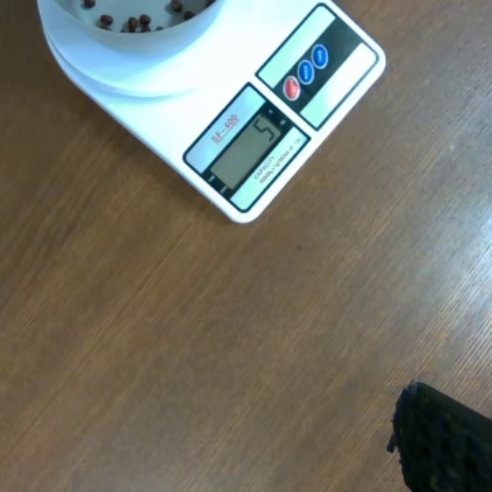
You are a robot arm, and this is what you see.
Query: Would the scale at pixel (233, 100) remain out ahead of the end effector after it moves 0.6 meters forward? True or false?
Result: False
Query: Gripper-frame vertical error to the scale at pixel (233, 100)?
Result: Up: 0.031 meters
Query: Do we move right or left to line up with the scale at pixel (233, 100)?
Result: right
